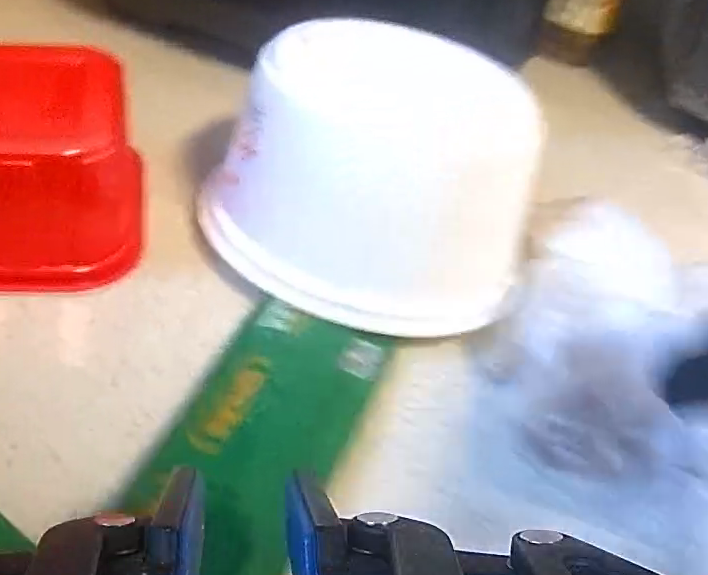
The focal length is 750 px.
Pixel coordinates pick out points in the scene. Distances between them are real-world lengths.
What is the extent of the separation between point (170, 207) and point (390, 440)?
0.462ft

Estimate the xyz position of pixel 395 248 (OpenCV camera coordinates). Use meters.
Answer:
(0.014, -0.013, 0.261)

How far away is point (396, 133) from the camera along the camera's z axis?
248 mm

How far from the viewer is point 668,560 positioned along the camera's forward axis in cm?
23.4

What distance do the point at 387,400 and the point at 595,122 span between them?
32.1 cm

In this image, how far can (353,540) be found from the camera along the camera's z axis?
0.357ft

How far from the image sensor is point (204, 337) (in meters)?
0.264

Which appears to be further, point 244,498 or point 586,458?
point 586,458

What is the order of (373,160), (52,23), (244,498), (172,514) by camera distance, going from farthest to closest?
(52,23)
(373,160)
(244,498)
(172,514)

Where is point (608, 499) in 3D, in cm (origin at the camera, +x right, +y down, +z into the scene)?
(9.1, 7.3, 24.7)

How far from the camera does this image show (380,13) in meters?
0.385

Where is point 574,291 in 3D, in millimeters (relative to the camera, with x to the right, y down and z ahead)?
(84, 1, 277)

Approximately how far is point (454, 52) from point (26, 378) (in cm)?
21.4

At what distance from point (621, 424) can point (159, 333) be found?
16.6cm

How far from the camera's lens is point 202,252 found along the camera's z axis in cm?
29.9

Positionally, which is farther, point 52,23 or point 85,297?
point 52,23

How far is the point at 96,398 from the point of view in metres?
0.232

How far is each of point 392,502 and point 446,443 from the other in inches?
1.34

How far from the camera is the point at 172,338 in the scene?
0.261m

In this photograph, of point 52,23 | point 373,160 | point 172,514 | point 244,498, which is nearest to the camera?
point 172,514

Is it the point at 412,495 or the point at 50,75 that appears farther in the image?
the point at 50,75

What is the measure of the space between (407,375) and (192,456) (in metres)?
0.092

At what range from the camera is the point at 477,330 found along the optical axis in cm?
29.6
